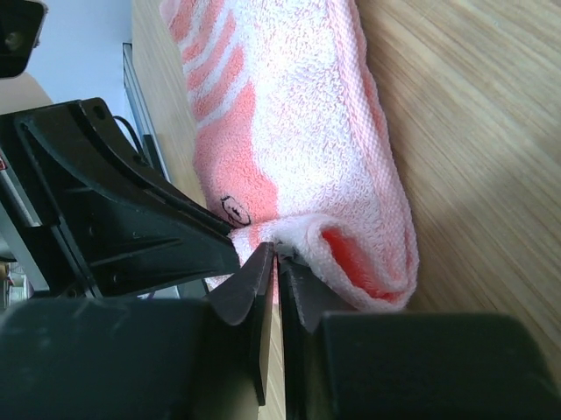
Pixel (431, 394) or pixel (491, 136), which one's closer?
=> Pixel (431, 394)
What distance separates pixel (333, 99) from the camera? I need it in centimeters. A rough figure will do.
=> 12 centimeters
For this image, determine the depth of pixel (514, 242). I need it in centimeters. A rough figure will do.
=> 8 centimeters
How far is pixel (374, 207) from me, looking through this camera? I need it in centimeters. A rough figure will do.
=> 11 centimeters
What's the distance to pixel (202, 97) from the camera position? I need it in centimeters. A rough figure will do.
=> 20 centimeters
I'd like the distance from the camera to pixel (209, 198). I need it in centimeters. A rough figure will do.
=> 19 centimeters
